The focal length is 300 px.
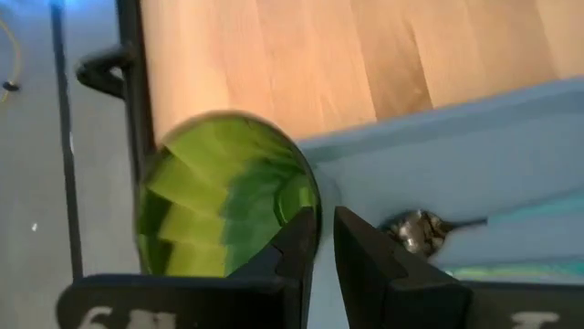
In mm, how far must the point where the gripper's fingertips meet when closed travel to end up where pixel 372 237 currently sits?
33

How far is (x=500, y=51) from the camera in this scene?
0.276m

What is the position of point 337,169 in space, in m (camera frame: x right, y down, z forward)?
(0.045, 0.002, 0.312)

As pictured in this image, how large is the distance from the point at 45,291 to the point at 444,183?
5.336ft

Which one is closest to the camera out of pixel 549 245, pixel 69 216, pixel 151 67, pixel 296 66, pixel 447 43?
pixel 549 245

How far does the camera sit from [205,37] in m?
0.401

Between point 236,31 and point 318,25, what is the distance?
4.40 inches

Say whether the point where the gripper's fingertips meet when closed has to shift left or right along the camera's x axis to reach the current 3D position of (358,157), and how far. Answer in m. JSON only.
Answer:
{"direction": "right", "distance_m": 0.055}

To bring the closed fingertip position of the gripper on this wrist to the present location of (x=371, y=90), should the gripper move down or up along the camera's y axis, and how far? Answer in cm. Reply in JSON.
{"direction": "up", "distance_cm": 10.1}

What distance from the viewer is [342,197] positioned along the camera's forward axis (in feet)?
1.002

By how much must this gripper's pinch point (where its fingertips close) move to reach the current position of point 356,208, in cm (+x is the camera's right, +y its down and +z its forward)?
(5.2, 2.3, 18.9)

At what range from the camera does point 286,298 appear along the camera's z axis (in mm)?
37

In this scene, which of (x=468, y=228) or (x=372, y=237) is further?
(x=468, y=228)

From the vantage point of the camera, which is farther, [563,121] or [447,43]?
[447,43]

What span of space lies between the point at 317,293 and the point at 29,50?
1.851 m

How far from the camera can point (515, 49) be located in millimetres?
272

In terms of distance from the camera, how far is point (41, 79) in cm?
140.1

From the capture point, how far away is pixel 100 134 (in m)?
1.318

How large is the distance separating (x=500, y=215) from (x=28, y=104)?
1902 millimetres

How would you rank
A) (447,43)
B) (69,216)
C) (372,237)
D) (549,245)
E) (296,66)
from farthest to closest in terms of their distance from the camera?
(69,216) > (296,66) > (447,43) > (549,245) > (372,237)

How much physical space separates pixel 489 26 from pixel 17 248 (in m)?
1.877

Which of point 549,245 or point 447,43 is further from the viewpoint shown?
point 447,43

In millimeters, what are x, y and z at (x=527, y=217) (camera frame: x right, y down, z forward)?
(196, 42, 245)

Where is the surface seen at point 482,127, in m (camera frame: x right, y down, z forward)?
(0.169, -0.036, 0.264)

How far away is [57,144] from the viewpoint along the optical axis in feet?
4.412

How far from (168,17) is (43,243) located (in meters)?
1.388

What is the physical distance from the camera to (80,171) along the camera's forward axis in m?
1.324
